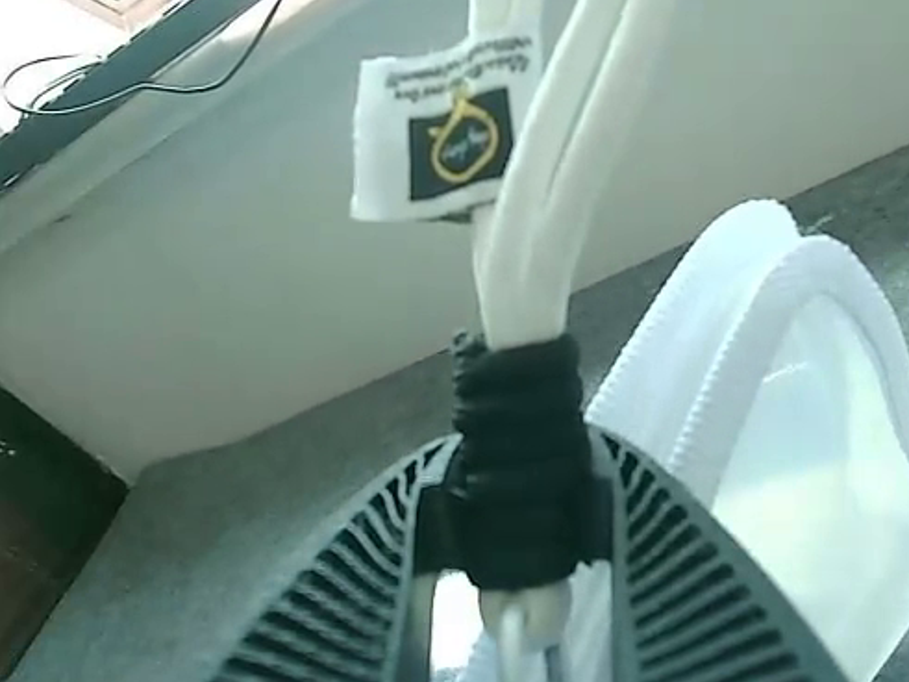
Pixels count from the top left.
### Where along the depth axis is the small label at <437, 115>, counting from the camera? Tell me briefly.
Depth: 12.2 cm.

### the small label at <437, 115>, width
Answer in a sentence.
It's about 2.4 cm across.

